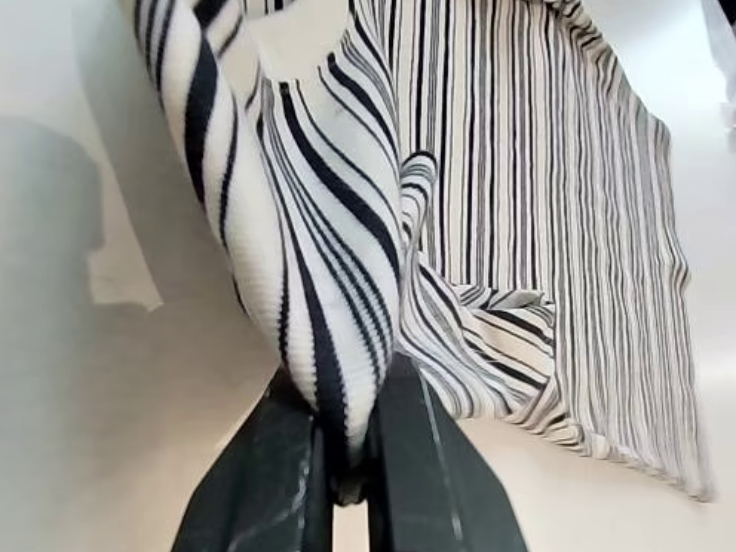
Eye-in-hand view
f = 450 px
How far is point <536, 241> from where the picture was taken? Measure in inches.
9.4 in
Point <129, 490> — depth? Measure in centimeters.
10.1 cm
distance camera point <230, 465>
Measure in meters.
0.060 m
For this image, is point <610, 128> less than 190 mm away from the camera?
no
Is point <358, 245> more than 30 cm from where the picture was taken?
no
